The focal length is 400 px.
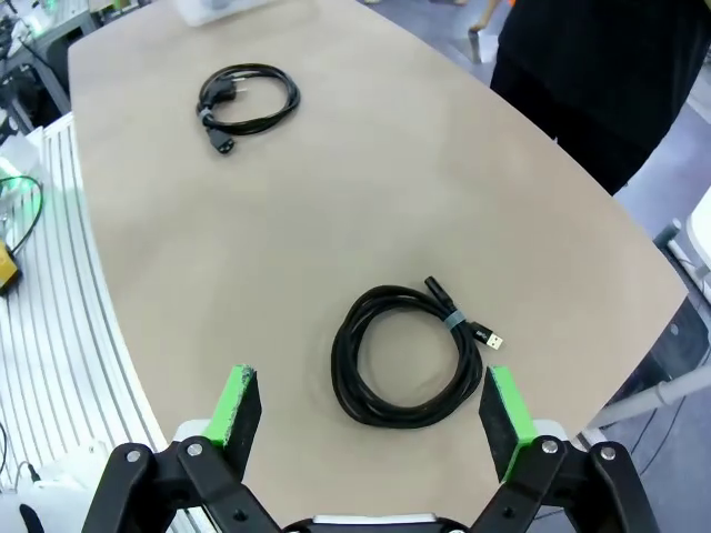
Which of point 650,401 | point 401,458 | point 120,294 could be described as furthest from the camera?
point 650,401

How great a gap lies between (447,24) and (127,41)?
2.336m

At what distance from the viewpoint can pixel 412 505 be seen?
302 millimetres

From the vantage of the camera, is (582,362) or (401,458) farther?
(582,362)

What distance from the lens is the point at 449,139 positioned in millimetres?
495

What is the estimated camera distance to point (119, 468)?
3.07 inches

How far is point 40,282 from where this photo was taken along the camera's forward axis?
0.561 m

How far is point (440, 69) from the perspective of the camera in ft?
1.874

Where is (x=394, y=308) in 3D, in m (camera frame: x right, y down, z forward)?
(0.037, 0.032, 0.387)

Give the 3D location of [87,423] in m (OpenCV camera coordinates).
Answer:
(-0.388, 0.213, 0.456)

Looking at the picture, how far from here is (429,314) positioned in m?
0.385

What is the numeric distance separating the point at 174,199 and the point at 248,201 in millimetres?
98

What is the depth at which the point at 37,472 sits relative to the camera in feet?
1.333

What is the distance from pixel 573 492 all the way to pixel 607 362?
344mm

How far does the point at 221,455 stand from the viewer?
0.089m

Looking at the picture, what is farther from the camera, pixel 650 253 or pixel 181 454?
pixel 650 253

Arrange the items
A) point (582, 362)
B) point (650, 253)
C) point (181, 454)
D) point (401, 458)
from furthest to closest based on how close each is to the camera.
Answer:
point (650, 253), point (582, 362), point (401, 458), point (181, 454)

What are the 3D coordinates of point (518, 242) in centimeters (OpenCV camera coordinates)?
(18.0, -3.7, 42.4)

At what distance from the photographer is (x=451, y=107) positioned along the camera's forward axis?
20.72 inches

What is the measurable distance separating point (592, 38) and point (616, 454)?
0.644m

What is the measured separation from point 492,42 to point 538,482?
2784 millimetres

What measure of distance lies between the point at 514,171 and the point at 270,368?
0.373 m

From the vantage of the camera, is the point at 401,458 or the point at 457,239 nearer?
the point at 401,458
